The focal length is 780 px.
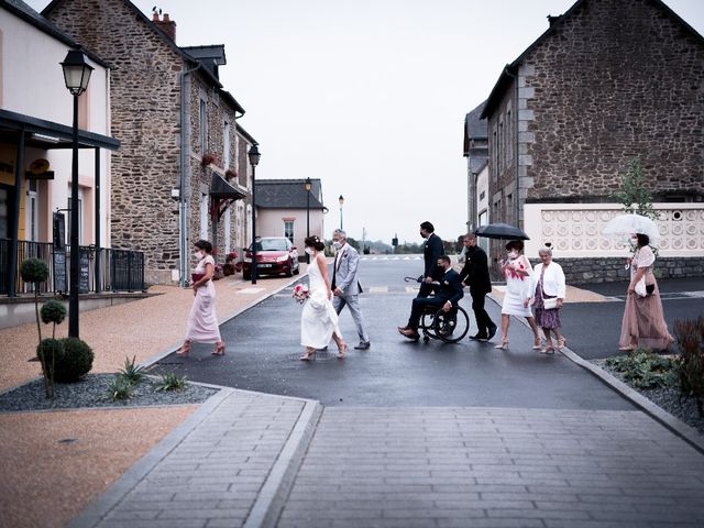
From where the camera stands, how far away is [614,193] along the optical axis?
24.7 metres

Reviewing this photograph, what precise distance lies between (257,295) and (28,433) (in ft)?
51.1

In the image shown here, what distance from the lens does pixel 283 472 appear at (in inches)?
207

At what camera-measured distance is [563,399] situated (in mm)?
8164

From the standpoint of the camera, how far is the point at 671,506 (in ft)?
16.0

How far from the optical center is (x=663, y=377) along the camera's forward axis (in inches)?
339

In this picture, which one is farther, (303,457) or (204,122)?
(204,122)

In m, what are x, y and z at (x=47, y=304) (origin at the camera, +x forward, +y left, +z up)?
(8.84, 3.43, -0.45)

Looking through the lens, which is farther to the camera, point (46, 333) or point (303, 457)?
point (46, 333)

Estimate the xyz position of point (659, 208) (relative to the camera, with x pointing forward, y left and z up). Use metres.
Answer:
(23.53, -9.23, 1.67)

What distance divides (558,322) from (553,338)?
150 centimetres

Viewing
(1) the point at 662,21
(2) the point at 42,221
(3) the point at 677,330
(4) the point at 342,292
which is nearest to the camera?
(3) the point at 677,330

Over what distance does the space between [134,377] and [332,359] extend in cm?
319

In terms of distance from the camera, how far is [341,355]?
1123 centimetres

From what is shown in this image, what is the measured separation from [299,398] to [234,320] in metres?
8.55

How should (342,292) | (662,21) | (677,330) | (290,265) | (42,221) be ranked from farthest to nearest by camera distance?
(290,265) > (662,21) > (42,221) > (342,292) > (677,330)

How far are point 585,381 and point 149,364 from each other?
18.3 feet

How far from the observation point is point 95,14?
25281 mm

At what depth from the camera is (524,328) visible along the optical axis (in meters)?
14.9

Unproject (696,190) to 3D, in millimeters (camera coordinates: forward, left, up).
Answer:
(25141, -11067, 2348)

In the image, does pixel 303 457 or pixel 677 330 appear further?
pixel 677 330

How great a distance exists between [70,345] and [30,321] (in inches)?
290

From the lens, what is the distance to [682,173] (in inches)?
991
